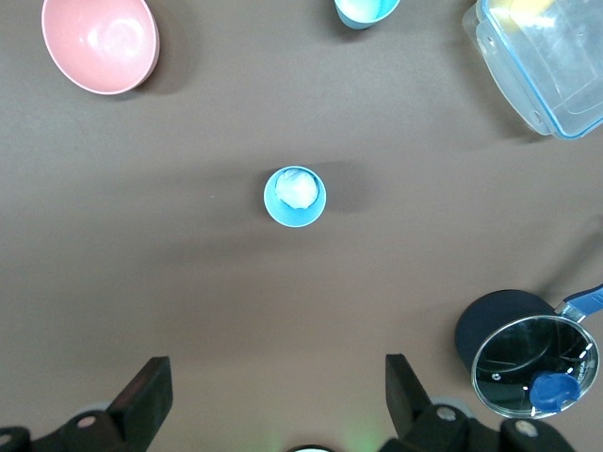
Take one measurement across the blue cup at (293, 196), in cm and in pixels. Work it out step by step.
True size ≈ 8.7 cm
Endpoints: (264, 196), (326, 196)
Size in pixels = 326 − 264 = 62 px
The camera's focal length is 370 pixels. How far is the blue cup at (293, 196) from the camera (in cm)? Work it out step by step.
Depth = focal length × true size / size in pixels = 370 × 8.7 / 62 = 51.9 cm
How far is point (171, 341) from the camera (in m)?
0.614
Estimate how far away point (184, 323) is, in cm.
60.2
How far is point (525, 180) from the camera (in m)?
0.509
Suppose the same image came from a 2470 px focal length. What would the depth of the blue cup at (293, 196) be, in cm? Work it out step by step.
Depth = focal length × true size / size in pixels = 2470 × 8.7 / 62 = 346.6 cm
